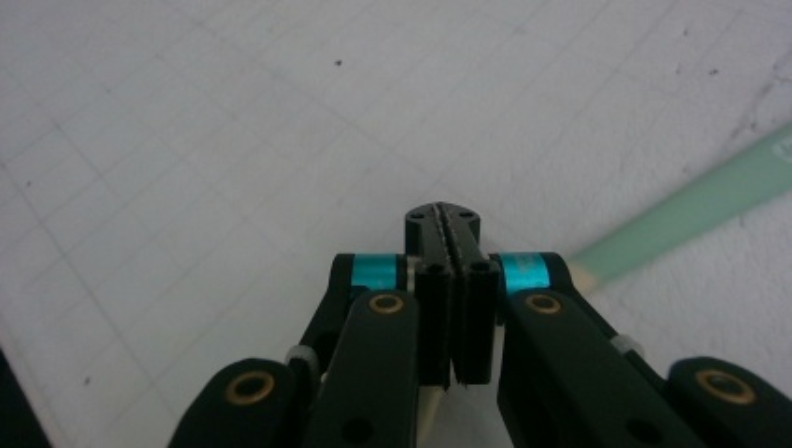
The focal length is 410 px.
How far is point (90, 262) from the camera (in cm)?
12.7
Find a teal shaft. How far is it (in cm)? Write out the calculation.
Location: (751, 178)
Edges: (679, 191), (704, 232)
Span in pixels = √((704 - 679)² + (232 - 191)²) = 48 px
True span ≈ 1.3 cm
Depth = focal length × true span / span in pixels = 410 × 1.3 / 48 = 11.1 cm
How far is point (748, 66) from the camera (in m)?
0.129
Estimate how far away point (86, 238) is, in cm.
13.2
